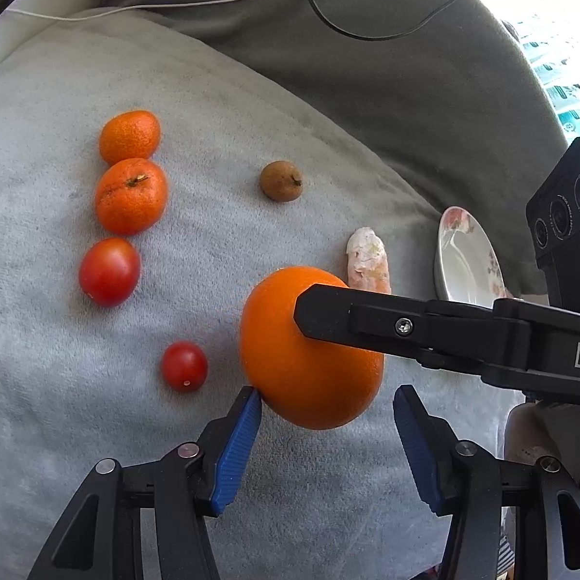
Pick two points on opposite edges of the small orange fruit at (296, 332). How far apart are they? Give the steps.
Physical size ≈ 7.1 cm
Endpoints: (267, 277), (345, 423)
Size in the image = √((345 - 267)² + (423 - 277)²) = 166 px
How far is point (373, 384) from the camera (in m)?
0.120
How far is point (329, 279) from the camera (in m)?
0.131
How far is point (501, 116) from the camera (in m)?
0.217
